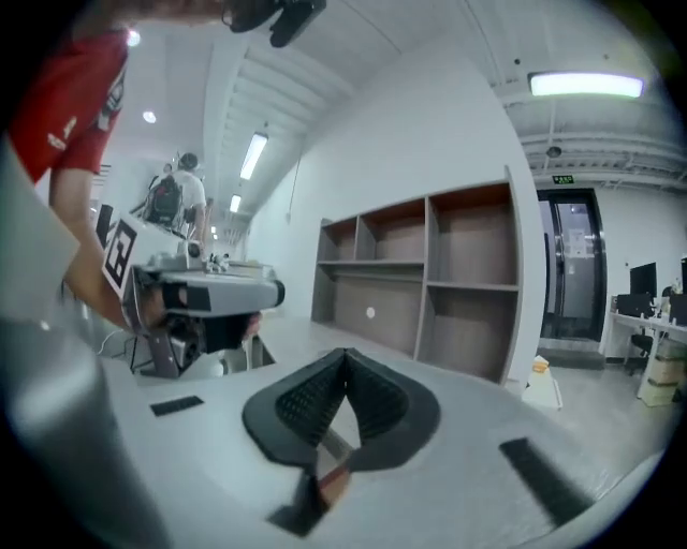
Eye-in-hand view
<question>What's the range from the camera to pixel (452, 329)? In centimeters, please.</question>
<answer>48 cm</answer>
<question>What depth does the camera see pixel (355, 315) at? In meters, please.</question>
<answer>0.84 m</answer>
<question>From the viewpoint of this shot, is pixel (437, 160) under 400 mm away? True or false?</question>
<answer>false</answer>
